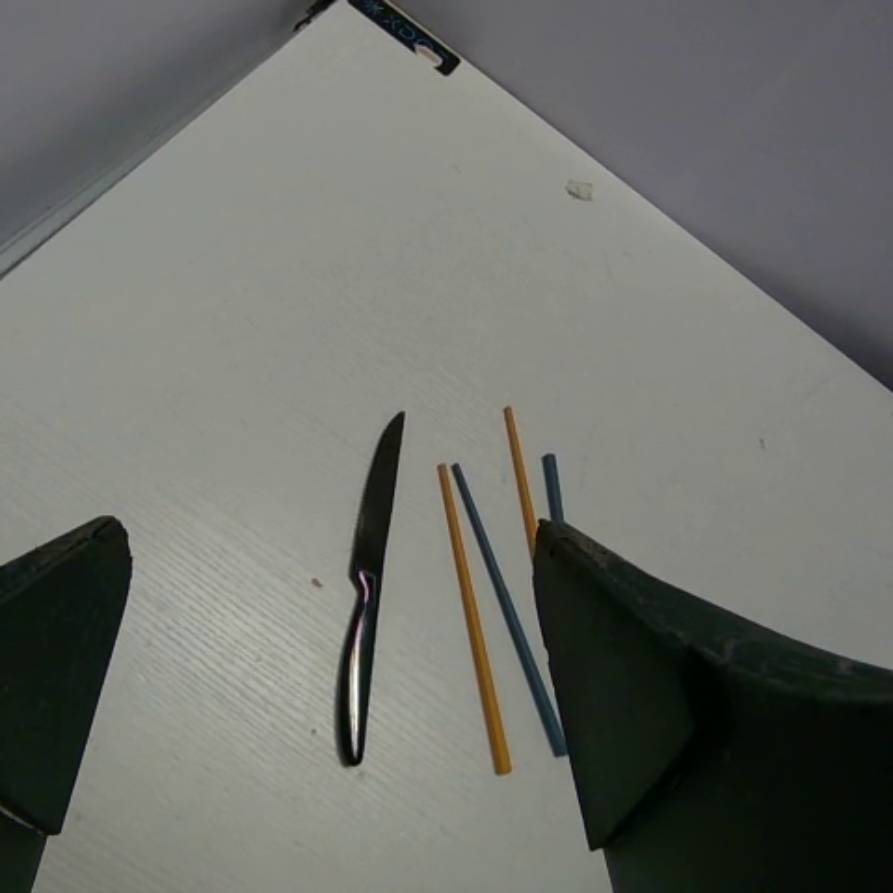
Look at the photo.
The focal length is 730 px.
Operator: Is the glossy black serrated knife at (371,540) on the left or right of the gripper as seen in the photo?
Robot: right
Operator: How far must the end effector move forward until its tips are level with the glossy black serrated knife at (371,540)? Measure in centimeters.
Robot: 15.5 cm
